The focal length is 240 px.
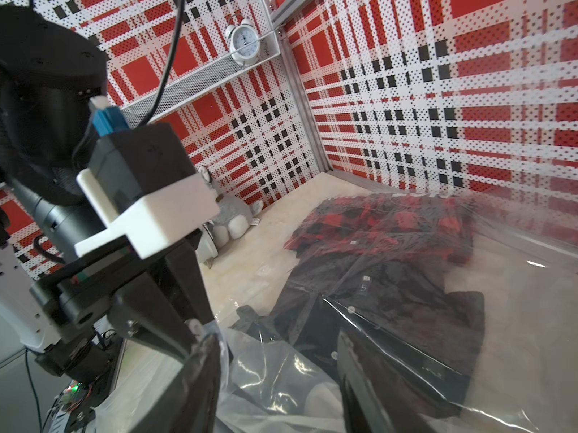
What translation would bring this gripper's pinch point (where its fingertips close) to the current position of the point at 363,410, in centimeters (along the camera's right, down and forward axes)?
(2.4, -0.3, -3.1)

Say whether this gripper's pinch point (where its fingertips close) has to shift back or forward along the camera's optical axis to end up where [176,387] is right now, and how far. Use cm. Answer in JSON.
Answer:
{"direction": "back", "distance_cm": 3.2}

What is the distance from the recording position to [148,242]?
100mm

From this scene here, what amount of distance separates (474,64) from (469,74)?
1.6 cm

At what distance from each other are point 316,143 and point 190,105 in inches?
17.03

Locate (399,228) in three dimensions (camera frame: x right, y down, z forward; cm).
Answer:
(20.8, 2.0, 47.5)

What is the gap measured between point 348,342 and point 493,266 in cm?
41.0

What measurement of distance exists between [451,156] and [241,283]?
50.4 centimetres

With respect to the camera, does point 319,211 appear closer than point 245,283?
No

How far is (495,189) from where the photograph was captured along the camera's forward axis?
1.458 feet

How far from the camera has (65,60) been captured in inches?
5.19

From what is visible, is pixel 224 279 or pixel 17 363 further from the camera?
pixel 17 363

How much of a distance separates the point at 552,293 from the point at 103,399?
742 millimetres

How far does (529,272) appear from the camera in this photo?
0.358 metres

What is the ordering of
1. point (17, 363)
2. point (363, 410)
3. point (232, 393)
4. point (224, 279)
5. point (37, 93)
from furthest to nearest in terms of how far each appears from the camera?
point (17, 363) → point (224, 279) → point (232, 393) → point (37, 93) → point (363, 410)

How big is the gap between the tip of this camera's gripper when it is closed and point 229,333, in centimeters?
39.3

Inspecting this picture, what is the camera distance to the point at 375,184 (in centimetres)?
70.7

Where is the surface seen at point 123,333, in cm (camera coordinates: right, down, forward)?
(-11.4, 7.5, 16.1)

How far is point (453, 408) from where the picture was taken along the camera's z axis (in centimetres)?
27.3

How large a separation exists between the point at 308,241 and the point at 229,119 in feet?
1.480

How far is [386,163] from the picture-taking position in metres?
0.655

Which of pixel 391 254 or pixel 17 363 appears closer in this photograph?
pixel 391 254

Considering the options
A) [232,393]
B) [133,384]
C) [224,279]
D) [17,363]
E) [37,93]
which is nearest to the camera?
[37,93]

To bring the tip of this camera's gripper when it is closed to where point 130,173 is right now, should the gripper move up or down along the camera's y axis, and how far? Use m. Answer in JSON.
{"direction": "up", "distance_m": 0.065}

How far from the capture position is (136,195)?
0.093 m

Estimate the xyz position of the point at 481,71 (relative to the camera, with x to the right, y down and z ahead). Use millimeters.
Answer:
(274, -195, 362)

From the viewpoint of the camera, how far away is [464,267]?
397mm
